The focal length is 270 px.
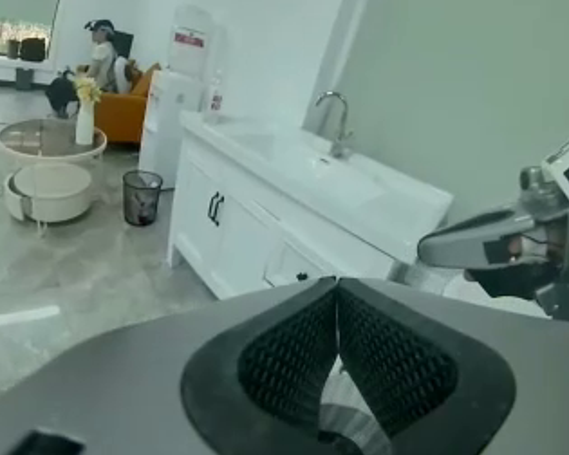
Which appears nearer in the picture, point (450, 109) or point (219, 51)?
point (450, 109)

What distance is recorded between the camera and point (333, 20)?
103.5 centimetres

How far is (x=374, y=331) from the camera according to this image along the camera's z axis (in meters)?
0.097

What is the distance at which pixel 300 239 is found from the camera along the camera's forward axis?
2.549ft

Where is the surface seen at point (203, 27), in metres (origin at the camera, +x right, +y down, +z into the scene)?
(-0.636, -1.351, 1.581)

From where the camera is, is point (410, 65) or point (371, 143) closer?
point (410, 65)

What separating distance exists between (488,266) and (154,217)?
1.870 m

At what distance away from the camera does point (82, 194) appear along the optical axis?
4.812 ft

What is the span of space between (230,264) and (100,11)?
4562 millimetres

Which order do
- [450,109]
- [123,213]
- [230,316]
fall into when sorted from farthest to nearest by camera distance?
[123,213] → [450,109] → [230,316]

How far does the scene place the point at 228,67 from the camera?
1638 millimetres

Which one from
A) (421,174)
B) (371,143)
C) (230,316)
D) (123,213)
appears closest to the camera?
(230,316)

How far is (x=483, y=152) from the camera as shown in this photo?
897mm

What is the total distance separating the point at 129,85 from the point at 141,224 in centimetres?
172.6

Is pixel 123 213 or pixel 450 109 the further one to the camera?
pixel 123 213

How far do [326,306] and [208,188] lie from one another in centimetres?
103.1

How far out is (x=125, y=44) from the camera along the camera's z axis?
3152 millimetres

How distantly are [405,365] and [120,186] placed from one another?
7.610 feet

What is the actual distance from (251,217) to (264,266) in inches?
6.51

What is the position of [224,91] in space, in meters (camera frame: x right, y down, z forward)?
(-0.435, -0.900, 1.703)

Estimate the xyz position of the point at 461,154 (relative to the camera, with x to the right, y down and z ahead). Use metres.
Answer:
(0.735, -0.275, 0.958)

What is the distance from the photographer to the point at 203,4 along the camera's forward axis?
177.7cm

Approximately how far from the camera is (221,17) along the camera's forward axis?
1.631 meters
